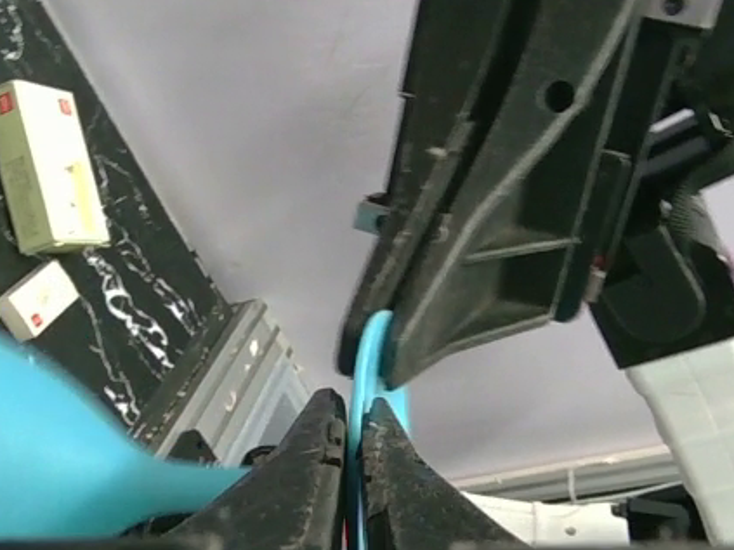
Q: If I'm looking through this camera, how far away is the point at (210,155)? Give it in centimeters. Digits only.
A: 68.5
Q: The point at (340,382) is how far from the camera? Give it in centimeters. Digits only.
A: 79.9
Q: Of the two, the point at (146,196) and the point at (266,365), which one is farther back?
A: point at (266,365)
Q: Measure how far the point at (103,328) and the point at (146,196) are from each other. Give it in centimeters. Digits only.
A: 14.6
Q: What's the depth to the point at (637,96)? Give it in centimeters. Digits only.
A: 21.4
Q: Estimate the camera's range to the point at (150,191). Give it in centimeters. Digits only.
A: 66.1
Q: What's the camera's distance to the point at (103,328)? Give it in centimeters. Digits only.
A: 55.7
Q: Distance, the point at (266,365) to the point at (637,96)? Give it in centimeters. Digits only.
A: 58.7
